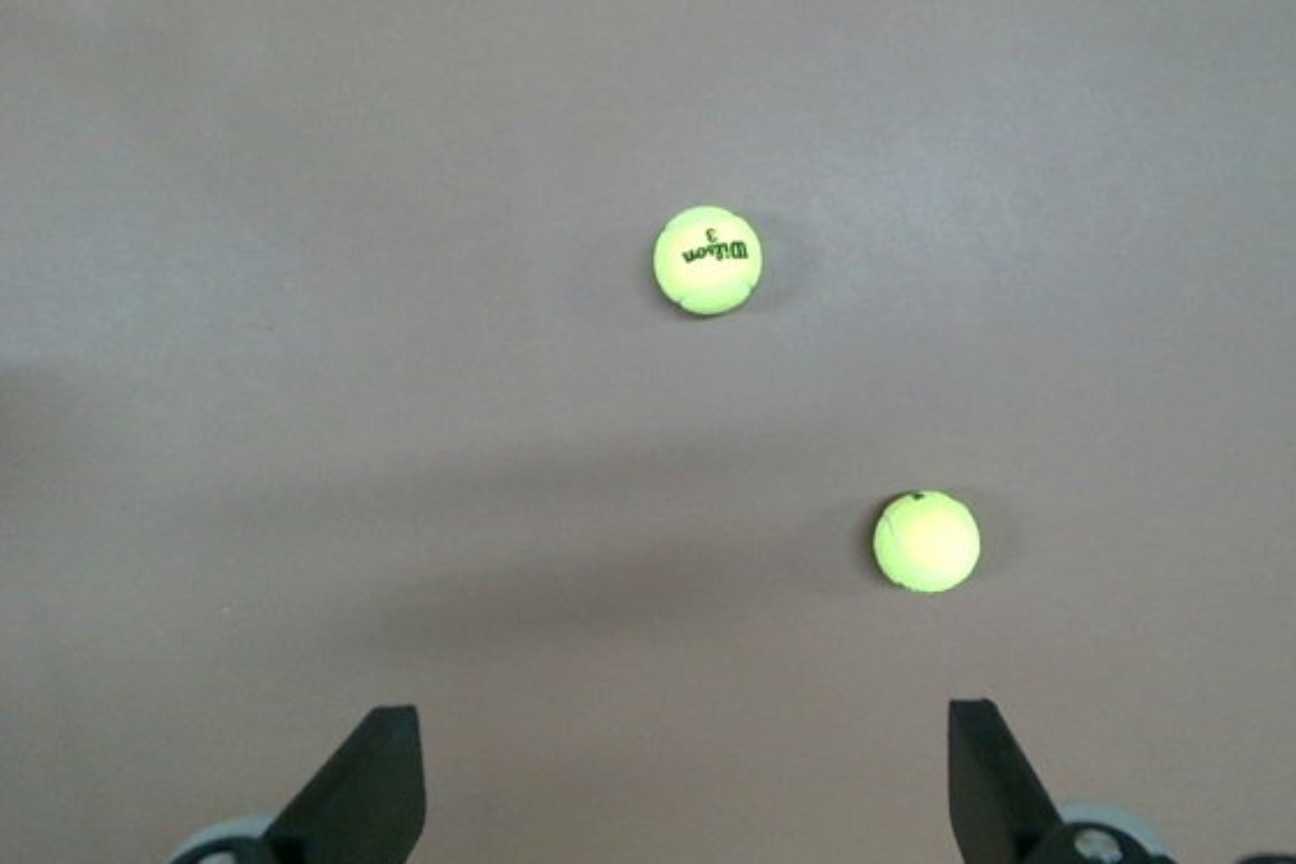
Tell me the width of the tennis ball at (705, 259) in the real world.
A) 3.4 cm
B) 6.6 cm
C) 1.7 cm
B)
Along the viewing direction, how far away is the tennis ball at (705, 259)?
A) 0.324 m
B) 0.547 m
B)
